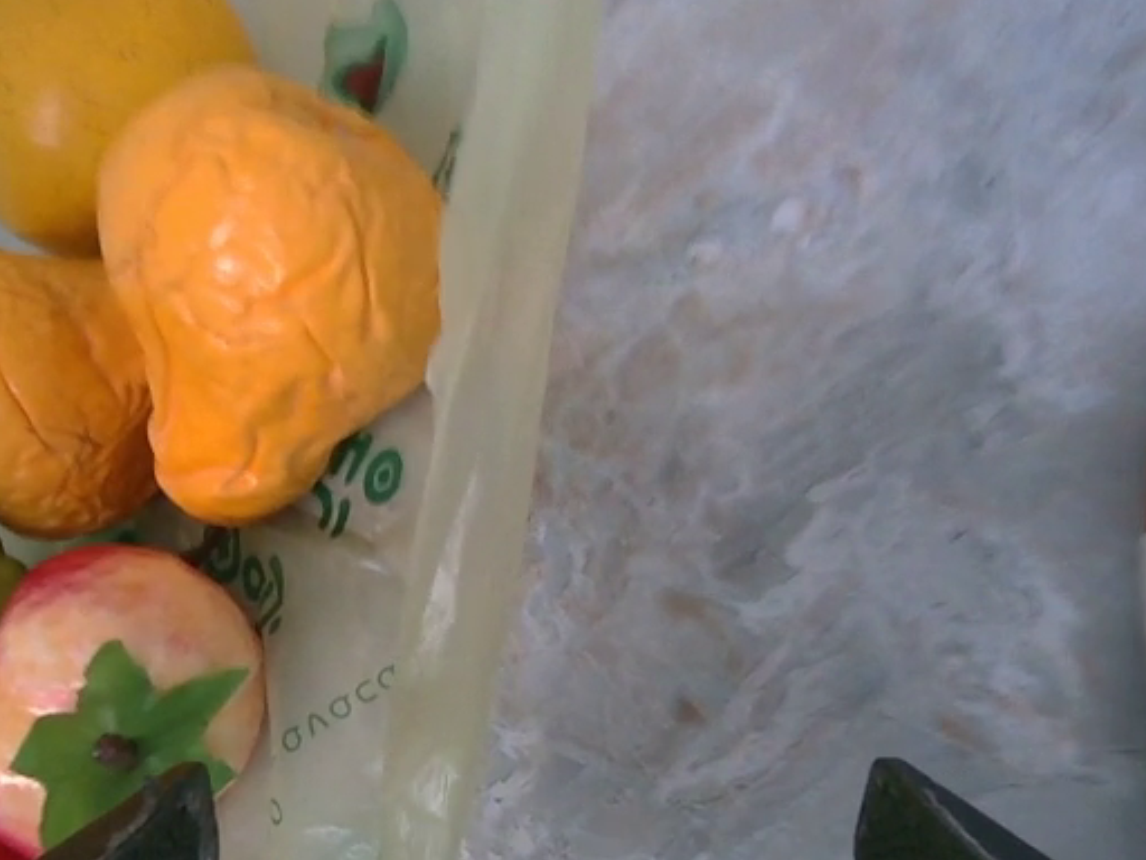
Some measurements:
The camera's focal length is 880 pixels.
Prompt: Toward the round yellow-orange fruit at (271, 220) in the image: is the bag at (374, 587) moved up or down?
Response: Up

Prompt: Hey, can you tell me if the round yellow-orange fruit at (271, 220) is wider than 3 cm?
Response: Yes

